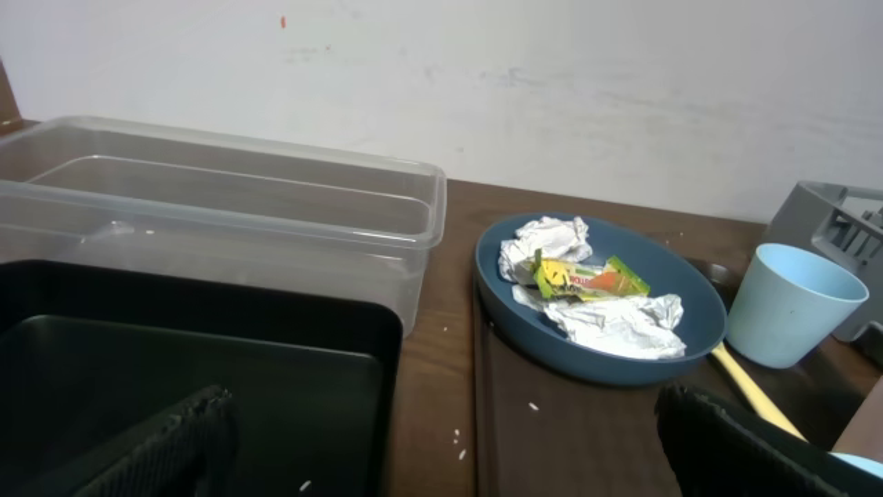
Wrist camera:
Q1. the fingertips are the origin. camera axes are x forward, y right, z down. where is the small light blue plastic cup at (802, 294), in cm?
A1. (23.1, 26.4, 0.0)

